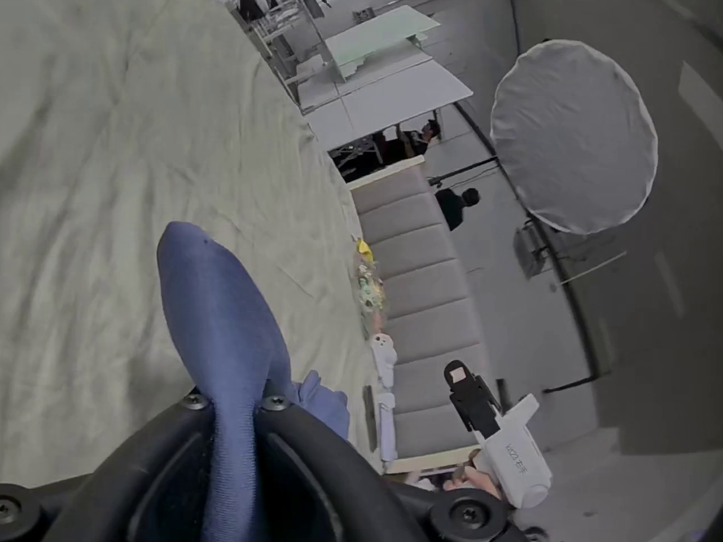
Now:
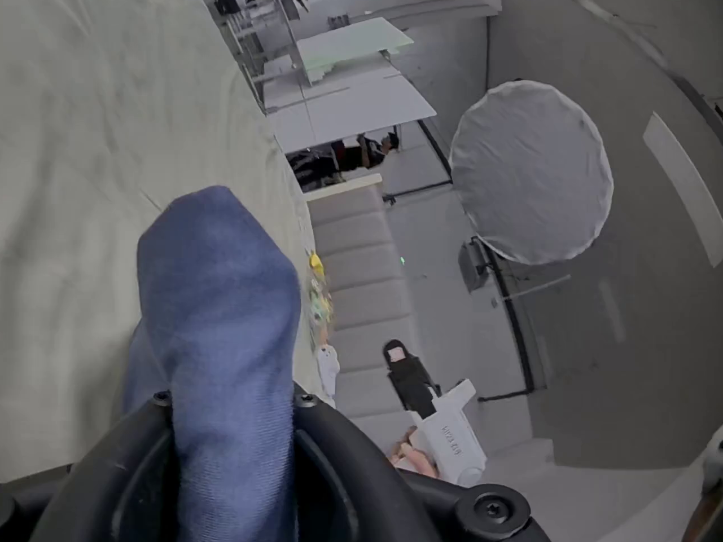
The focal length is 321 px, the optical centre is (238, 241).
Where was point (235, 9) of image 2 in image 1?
[259, 14]
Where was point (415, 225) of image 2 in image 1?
[466, 215]
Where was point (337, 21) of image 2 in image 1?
[362, 15]
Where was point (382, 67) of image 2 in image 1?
[413, 54]
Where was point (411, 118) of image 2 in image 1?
[448, 101]
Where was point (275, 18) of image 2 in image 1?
[300, 18]
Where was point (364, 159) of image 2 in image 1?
[407, 150]
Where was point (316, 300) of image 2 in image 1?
[366, 286]
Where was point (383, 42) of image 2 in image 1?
[410, 30]
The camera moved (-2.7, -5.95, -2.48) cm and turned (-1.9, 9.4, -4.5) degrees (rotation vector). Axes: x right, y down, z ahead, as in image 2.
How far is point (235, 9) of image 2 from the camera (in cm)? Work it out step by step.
In image 1: (259, 14)
Lens distortion: too large to triangulate
Depth by eye ≈ 318.0 cm
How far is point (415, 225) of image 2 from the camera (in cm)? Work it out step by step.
In image 1: (466, 215)
Lens distortion: too large to triangulate
Depth by eye ≈ 701.3 cm
